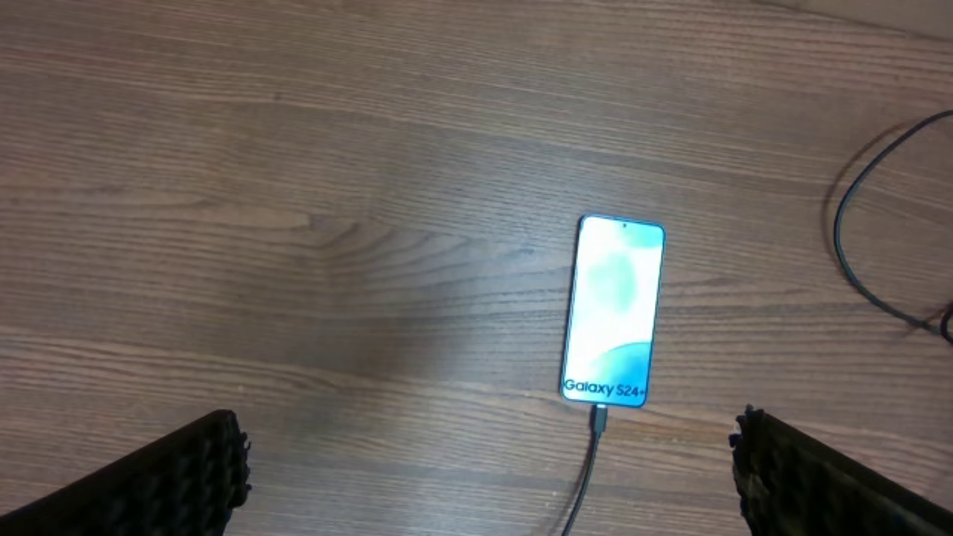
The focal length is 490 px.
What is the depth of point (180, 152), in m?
0.385
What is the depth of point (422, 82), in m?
0.406
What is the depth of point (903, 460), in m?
0.445
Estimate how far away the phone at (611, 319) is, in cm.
41.5
